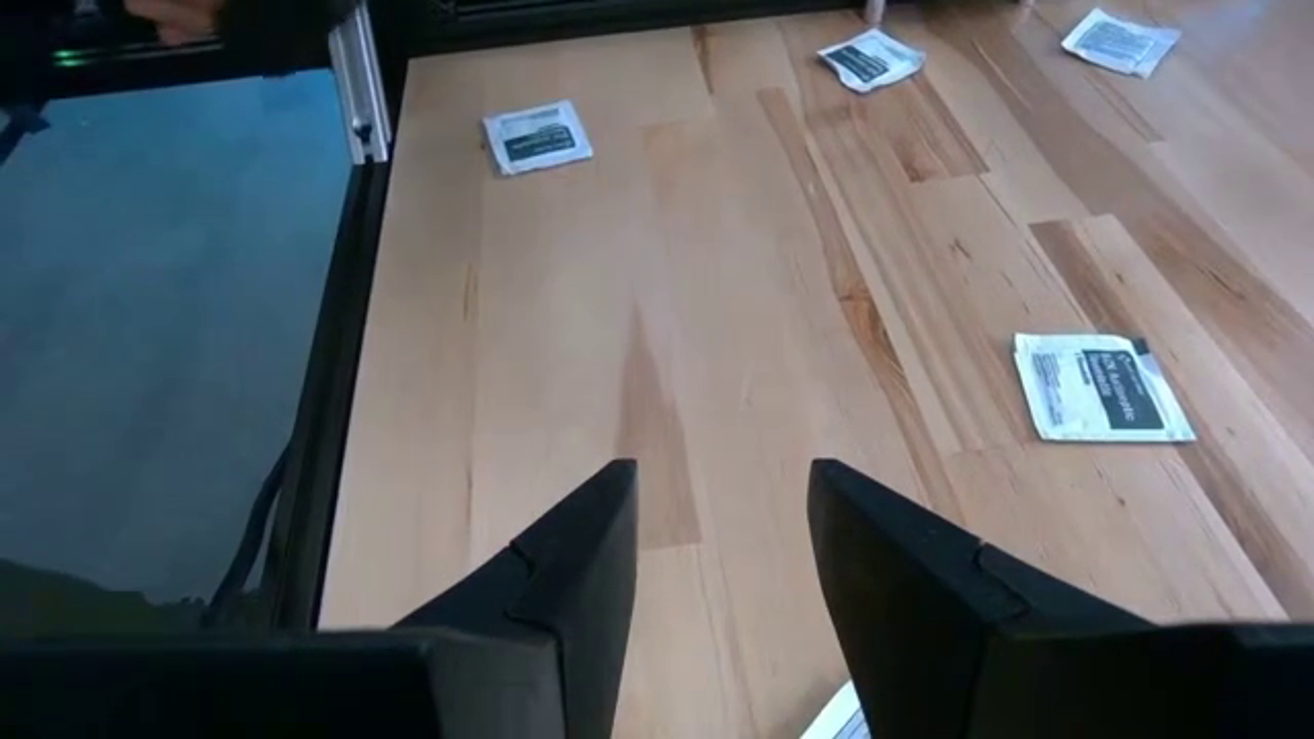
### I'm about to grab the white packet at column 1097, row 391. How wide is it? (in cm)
I'd say 5.6cm.

